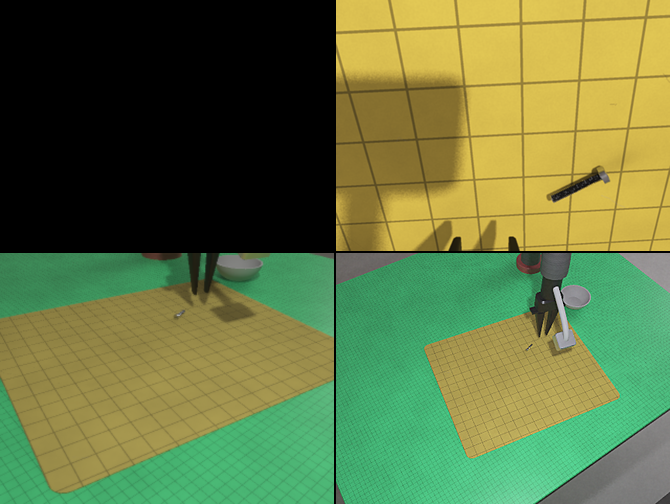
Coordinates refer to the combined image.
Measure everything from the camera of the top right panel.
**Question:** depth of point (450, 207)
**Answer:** Estimated at 145 mm.

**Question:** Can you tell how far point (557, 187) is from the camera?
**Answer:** The camera is 142 mm from point (557, 187).

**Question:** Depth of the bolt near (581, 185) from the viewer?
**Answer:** 135 mm or so.

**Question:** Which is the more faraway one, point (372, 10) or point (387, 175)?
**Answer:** My answer is point (387, 175).

